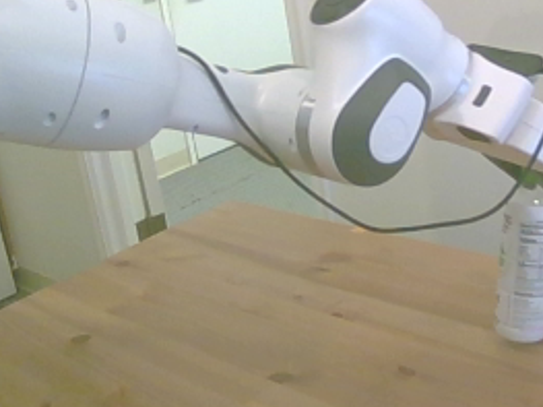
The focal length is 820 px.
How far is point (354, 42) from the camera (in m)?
0.663
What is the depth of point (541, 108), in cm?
72.0
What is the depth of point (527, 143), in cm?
71.4
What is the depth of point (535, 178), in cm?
82.9
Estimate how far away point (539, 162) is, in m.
0.723
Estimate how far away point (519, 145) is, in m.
0.713
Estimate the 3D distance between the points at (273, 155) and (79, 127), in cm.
24.4
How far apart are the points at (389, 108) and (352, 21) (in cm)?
7.6
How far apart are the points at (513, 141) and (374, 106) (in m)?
0.143
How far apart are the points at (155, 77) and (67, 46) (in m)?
0.063
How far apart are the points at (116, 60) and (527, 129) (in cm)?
36.7
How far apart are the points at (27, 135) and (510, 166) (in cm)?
51.3
